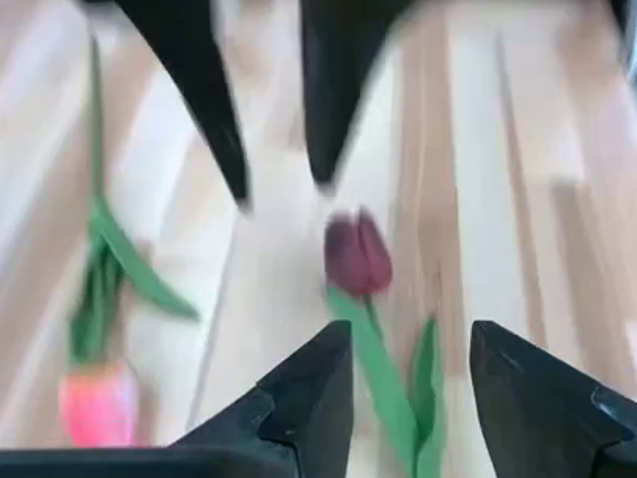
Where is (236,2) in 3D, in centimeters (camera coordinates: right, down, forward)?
(-6.8, -20.1, 44.7)

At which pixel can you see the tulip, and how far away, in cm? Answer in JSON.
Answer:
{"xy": [359, 253], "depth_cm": 25.2}

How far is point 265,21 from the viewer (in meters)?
0.43

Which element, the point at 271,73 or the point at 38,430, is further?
the point at 271,73

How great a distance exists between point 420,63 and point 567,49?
0.12 m

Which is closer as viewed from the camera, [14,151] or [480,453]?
[480,453]

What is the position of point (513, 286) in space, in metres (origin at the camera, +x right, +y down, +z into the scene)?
(0.110, 0.027, 0.277)

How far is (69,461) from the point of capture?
37 millimetres

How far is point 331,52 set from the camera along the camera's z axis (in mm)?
156

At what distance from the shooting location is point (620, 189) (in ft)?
1.03

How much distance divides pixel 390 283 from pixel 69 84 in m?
0.29

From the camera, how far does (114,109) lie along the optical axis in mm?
375

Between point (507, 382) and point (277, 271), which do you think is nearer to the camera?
point (507, 382)

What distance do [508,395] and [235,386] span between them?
7.61 inches

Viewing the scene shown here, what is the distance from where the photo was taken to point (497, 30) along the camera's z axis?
41.6cm

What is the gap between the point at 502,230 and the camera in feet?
0.98

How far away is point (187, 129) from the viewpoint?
0.36 metres

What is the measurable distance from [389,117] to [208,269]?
16.6cm
